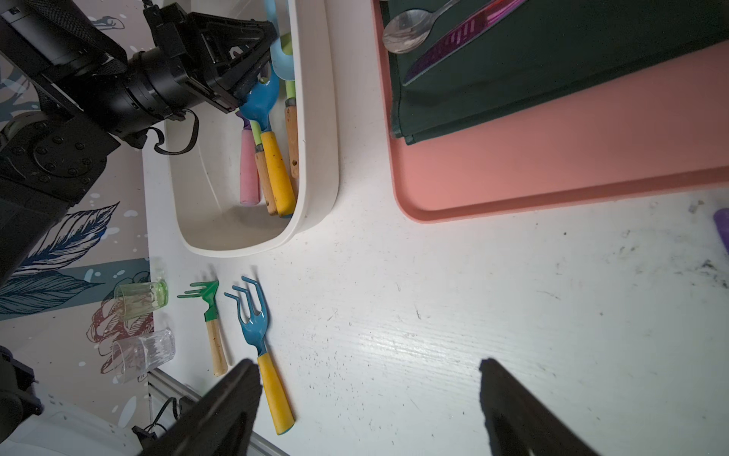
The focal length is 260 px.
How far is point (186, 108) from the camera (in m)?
0.277
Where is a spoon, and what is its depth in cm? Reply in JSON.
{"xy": [406, 32], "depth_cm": 23.3}
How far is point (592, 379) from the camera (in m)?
0.188
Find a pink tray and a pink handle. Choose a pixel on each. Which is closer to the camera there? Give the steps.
Pink tray: at (634, 136), depth ≈ 16.9 cm
Pink handle: at (249, 171), depth ≈ 37.4 cm
Comparison: 16.9 < 37.4
Closer: pink tray
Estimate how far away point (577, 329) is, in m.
0.191
